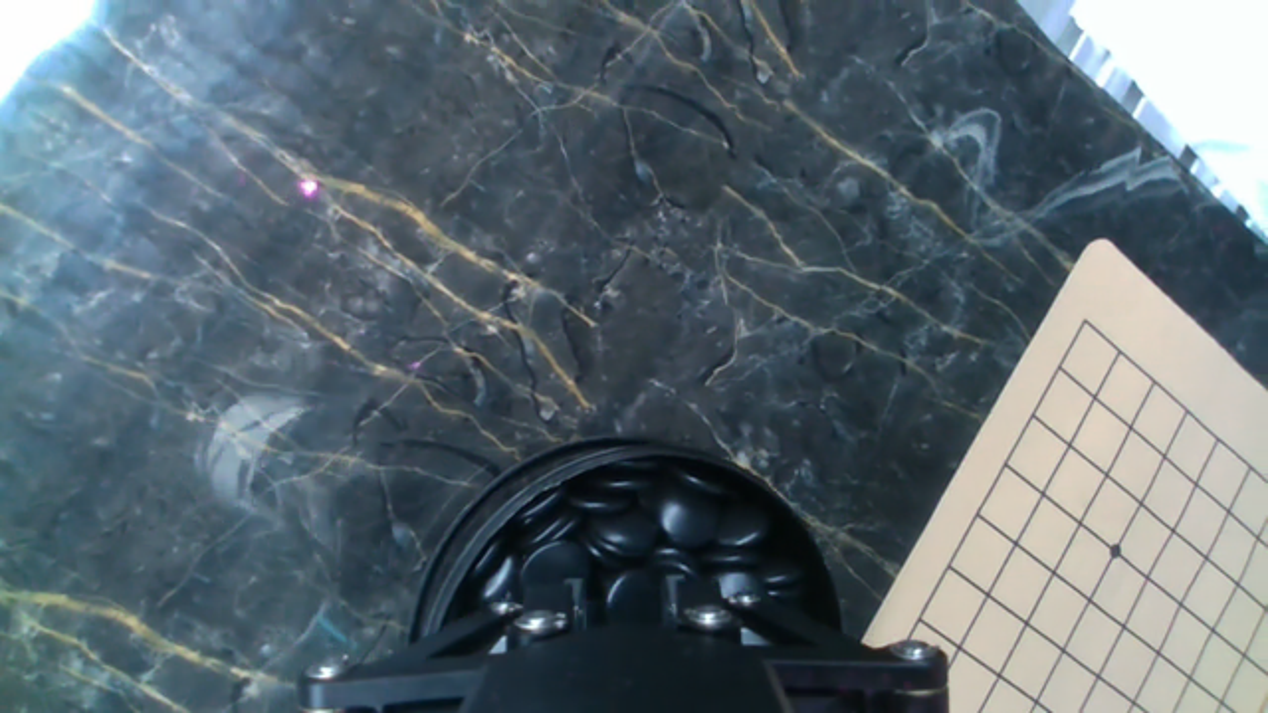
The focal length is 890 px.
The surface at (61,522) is 0.000 m above the table.
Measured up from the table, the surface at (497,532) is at 0.051 m.
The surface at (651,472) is 0.043 m above the table.
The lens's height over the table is 0.297 m.
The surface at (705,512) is 0.042 m above the table.
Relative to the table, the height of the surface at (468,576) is 0.048 m.
